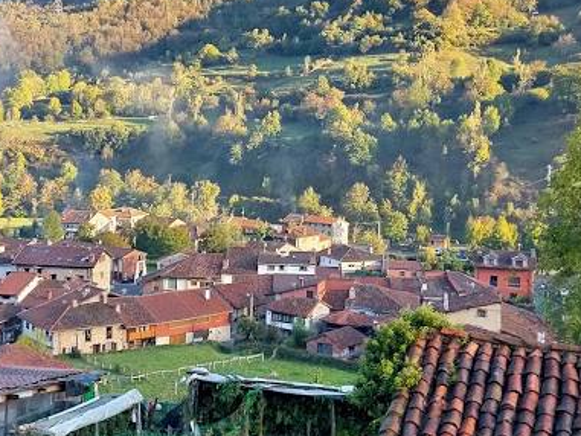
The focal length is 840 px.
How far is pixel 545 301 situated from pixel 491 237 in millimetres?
55862

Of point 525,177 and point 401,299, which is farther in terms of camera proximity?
point 525,177

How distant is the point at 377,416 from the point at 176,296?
34.3m

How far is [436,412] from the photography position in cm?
751

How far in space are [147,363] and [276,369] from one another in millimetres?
6155

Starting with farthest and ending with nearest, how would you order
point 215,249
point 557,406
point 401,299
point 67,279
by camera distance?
point 215,249 > point 67,279 > point 401,299 > point 557,406

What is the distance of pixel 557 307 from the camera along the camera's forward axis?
601 inches

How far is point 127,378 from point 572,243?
22.2m

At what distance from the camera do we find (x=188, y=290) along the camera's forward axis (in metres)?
50.7

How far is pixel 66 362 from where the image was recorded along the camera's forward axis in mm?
38786

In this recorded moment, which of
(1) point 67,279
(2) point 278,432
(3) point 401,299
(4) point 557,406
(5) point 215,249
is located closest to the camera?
(4) point 557,406

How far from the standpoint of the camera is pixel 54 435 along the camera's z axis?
16605 millimetres

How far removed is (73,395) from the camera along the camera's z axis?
19.0 meters

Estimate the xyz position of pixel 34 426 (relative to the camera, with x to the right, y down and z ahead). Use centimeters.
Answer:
(-506, 409, 1676)

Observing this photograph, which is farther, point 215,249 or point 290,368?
point 215,249

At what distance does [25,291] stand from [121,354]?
11.4m

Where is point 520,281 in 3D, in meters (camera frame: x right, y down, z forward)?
(14.98, 4.05, 56.14)

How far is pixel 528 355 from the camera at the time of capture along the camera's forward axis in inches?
324

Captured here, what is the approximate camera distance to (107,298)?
47557 millimetres

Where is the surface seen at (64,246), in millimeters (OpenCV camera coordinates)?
(-16509, 2042, 61145)

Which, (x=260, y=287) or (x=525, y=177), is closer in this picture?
(x=260, y=287)

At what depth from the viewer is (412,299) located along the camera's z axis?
48000 mm

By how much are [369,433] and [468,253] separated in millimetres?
52603
